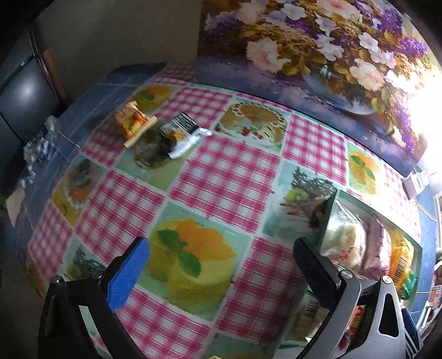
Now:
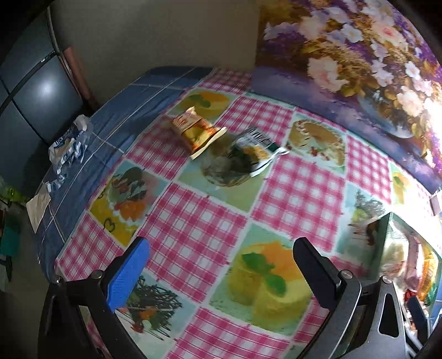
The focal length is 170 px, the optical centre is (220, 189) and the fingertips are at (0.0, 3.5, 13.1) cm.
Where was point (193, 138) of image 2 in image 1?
[127, 128]
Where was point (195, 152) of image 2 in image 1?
[127, 140]
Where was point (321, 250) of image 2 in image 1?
[243, 230]
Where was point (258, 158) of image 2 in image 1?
[177, 140]
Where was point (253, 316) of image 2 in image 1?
[169, 293]
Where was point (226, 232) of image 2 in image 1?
[145, 210]
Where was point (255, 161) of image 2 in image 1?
[174, 143]
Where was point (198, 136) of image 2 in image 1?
[131, 126]
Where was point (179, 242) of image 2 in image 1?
[109, 220]
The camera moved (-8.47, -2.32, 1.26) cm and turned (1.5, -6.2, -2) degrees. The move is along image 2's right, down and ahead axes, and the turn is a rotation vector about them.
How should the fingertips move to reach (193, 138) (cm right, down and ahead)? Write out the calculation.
Match in image 1: (127, 128)
Lens distortion: too large to triangulate
Depth by eye ≈ 24.7 cm
Right of the camera ≈ -4.1 cm
Down from the camera ≈ -7.8 cm
Offset = (right, down, depth) - fingertips = (-4.1, -7.8, 24.7) - (0.0, 3.5, 13.1) = (-4.1, -11.3, 11.6) cm
If I closed now, would that point be between the fingertips? no
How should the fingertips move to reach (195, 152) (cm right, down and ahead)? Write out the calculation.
Match in image 1: (127, 140)
Lens distortion: too large to triangulate
Depth by eye ≈ 24.4 cm
Right of the camera ≈ -3.6 cm
Down from the camera ≈ -5.5 cm
Offset = (right, down, depth) - fingertips = (-3.6, -5.5, 24.4) - (0.0, 3.5, 13.1) = (-3.6, -9.0, 11.3) cm
If I closed now, would that point be between the fingertips? no
